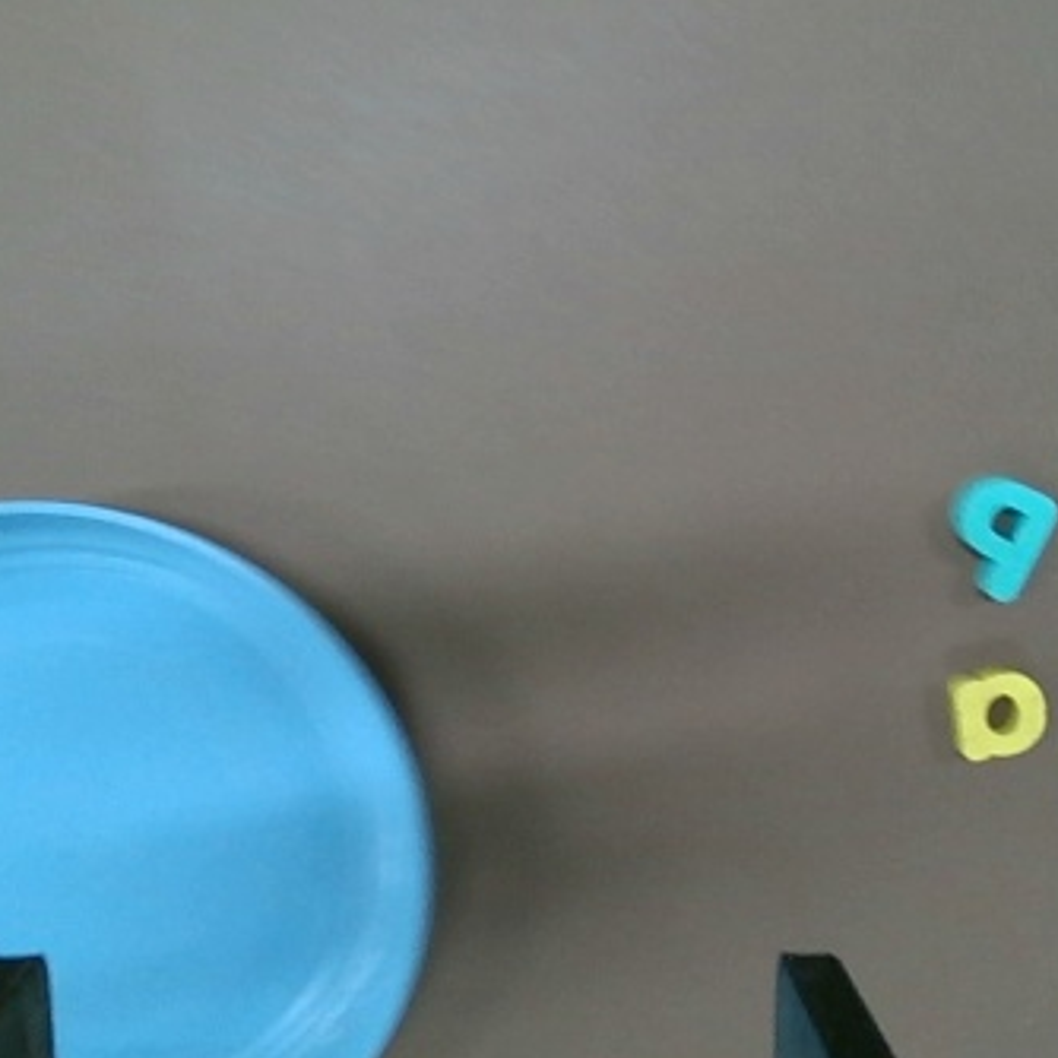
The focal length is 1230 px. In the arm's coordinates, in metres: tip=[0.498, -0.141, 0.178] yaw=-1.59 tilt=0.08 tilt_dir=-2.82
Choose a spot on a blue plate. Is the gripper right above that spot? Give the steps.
Blue plate: at (11, 726)
Spot straight below the gripper: (439, 634)
Offset right in the image ≈ -0.118 m
Offset up in the image ≈ -0.021 m
Image right, in the arm's axes = (cos(yaw), sin(yaw)) = (cos(-1.59), sin(-1.59)) = (-0.019, -1.000)
Image up, in the arm's axes = (-sin(yaw), cos(yaw)) = (1.000, -0.019)
Move = offset right * image right + offset up * image up = -0.118 * (-0.019, -1.000) + (-0.021) * (1.000, -0.019) = (-0.019, 0.118) m
Goal = tip + move = (0.498, -0.141) + (-0.019, 0.118) = (0.479, -0.023) m
Length of the move = sqrt((-0.019)^2 + 0.118^2) = 0.120 m
Lined up (within 0.02 m)? 0.120 >= 0.02, so no
